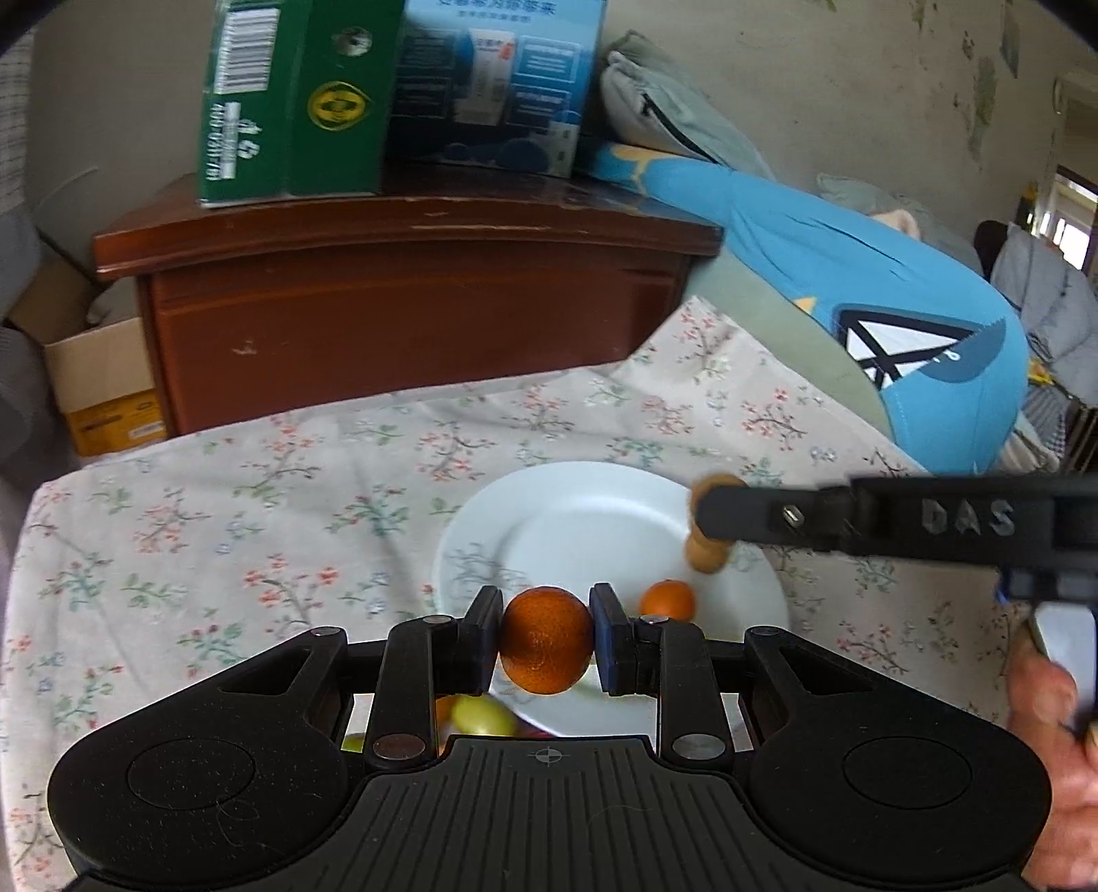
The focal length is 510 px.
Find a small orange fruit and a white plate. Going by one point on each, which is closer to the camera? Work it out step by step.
Small orange fruit: pixel (666, 597), depth ~ 25.8 cm
White plate: pixel (480, 529), depth ~ 29.3 cm
Depths: 25.8 < 29.3
Closer: small orange fruit
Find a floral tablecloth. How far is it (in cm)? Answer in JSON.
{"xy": [240, 495], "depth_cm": 28.7}
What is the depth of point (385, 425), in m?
0.354
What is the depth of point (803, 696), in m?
0.067
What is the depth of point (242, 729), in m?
0.058
